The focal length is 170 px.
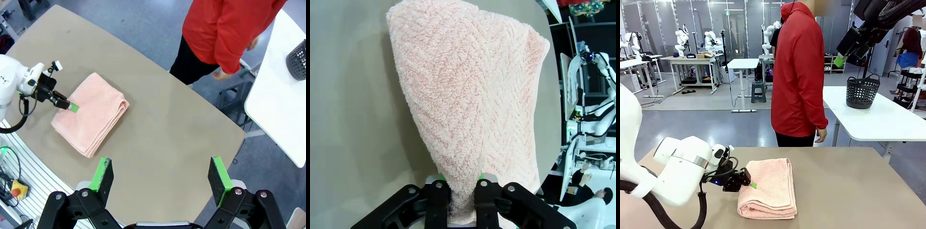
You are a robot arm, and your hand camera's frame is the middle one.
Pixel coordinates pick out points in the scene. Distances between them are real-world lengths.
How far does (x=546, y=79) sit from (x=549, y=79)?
38 mm

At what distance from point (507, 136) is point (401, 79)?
0.381ft

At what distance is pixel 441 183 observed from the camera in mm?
107

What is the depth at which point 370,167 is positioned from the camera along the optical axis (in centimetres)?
12.8

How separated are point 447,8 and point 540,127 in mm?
397

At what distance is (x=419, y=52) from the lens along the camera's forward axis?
10.3 centimetres

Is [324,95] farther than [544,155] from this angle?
No

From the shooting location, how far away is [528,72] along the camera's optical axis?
17.8 centimetres

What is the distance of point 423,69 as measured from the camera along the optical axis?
10.4 centimetres

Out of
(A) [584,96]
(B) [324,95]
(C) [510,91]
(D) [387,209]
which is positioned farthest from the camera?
(A) [584,96]

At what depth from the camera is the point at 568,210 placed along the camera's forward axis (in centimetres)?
50.9

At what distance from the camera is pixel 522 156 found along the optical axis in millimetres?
192

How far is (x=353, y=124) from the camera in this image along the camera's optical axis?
11.8 centimetres

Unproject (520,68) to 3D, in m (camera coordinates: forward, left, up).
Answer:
(0.170, -0.060, 0.050)

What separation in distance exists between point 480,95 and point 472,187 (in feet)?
0.20

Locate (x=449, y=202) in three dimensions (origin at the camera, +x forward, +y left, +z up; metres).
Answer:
(0.097, 0.008, -0.052)

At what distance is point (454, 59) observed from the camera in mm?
109

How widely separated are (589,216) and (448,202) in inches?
26.10

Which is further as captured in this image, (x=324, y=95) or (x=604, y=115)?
(x=604, y=115)

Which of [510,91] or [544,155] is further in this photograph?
[544,155]

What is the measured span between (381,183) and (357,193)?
24 millimetres

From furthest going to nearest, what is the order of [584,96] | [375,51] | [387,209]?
1. [584,96]
2. [375,51]
3. [387,209]

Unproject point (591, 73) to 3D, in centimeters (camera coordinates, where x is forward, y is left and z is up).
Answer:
(301.7, -286.5, 95.8)
